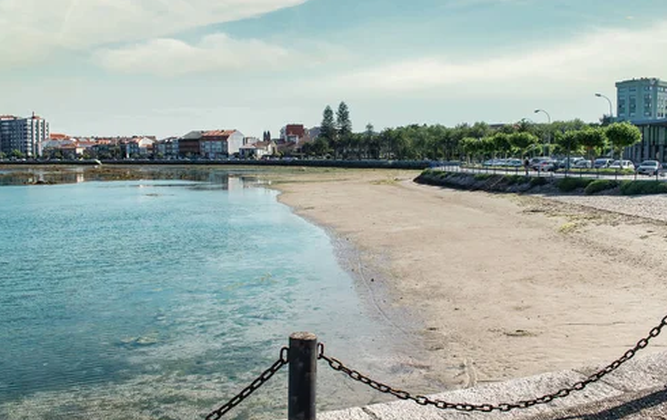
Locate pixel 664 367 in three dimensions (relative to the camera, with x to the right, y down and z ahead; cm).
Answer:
(383, 182, 770)

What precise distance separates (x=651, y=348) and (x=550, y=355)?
61.1 inches

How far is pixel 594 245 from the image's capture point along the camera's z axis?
2300cm

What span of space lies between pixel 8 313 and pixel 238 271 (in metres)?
7.04

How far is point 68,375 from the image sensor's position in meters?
11.0

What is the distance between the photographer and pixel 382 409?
21.6 ft

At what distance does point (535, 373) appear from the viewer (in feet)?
33.1

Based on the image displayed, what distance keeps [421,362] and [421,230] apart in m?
18.6

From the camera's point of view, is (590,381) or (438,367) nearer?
(590,381)

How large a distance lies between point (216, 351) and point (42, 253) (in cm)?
1607

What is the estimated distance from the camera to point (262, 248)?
26.1 m

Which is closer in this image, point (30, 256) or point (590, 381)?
point (590, 381)

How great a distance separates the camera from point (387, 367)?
11.0 m

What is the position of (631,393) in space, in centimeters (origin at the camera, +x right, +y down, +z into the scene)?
(309, 191, 691)

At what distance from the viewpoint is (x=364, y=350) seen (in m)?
12.1

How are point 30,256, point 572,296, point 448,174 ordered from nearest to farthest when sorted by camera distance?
point 572,296, point 30,256, point 448,174

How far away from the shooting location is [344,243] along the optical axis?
26.7 metres

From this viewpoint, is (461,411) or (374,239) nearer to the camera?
(461,411)

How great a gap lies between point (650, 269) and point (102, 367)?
47.1 ft

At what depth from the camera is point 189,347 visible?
41.0 ft

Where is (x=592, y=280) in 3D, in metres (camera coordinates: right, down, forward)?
(6.69, 1.83, 17.19)

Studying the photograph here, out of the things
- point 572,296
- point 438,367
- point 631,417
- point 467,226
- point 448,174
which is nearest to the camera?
point 631,417

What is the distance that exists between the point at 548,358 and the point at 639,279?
7442 mm
